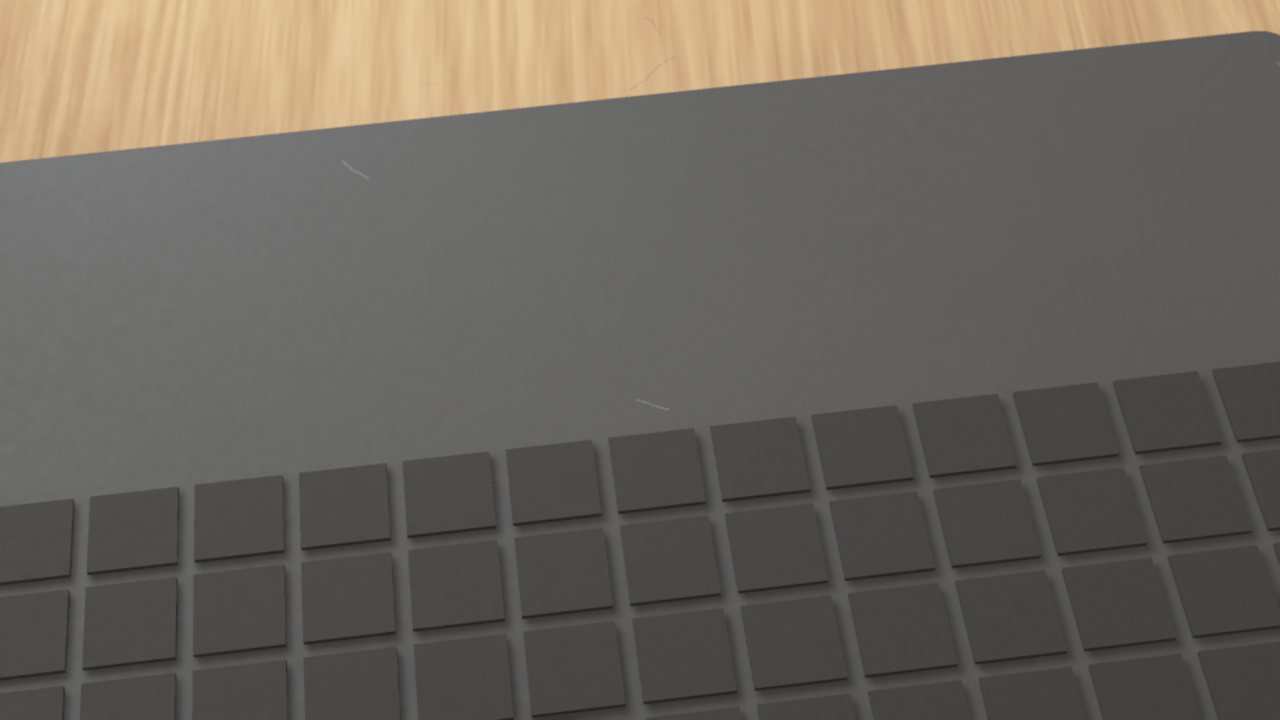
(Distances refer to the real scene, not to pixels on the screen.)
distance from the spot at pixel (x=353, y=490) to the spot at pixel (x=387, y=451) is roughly 11 mm
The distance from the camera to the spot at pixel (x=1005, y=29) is 452 mm.
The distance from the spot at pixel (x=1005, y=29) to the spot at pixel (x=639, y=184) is 98 mm.
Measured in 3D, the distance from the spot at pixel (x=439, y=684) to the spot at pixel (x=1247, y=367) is 161 mm.
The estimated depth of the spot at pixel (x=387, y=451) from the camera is 376 mm.
